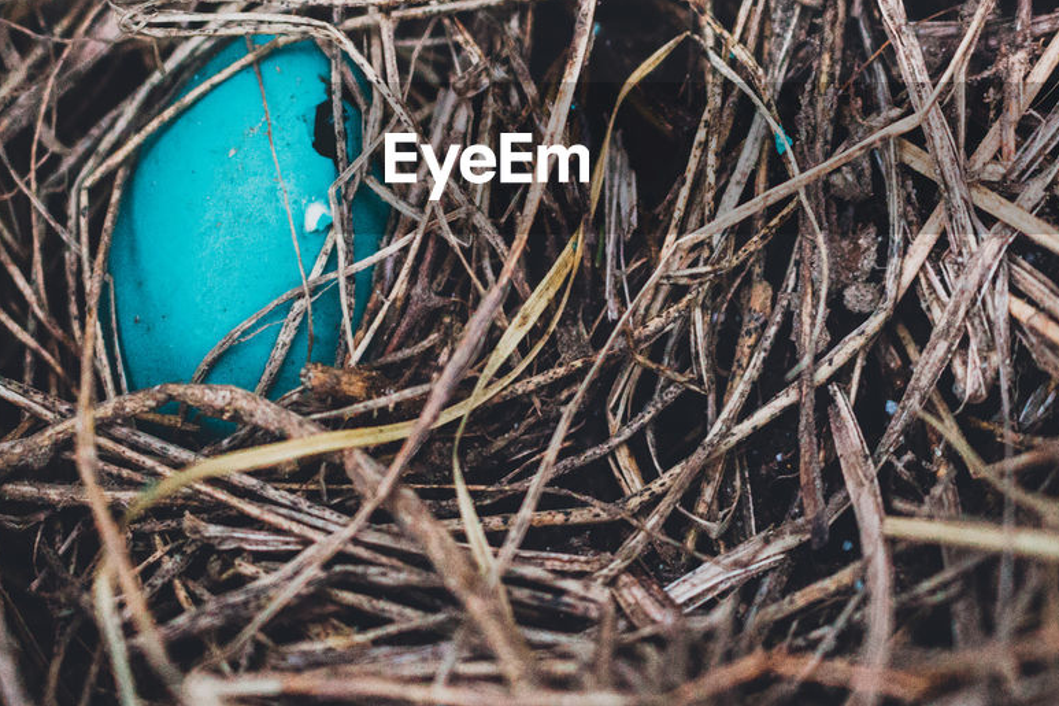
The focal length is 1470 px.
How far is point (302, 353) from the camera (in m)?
0.107
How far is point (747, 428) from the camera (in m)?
0.103
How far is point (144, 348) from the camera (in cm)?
10.7
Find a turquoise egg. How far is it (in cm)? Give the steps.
Location: (239, 226)
Opposite edges: (189, 381), (302, 40)
Size in pixels = √((302 − 189)² + (381 − 40)²) = 359 px
Actual size ≈ 2.6 cm
Distance = focal length × actual size ÷ size in pixels = 1470 × 2.6 ÷ 359 = 10.6 cm
